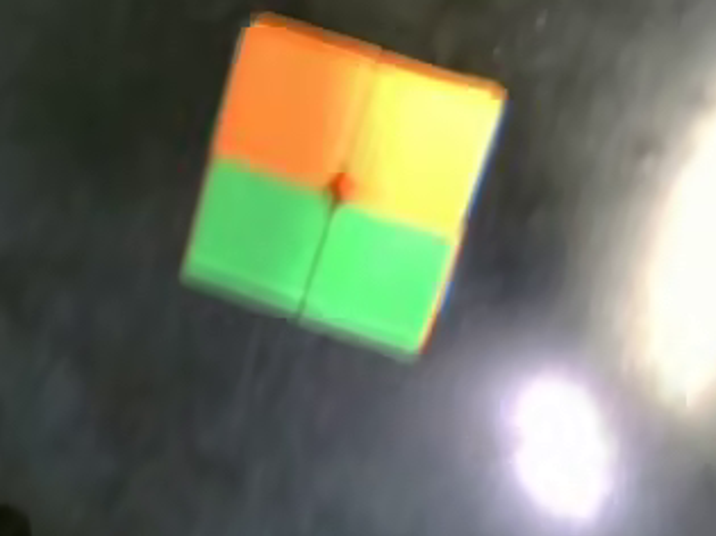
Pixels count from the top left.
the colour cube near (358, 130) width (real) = 0.052m
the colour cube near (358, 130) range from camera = 0.145m
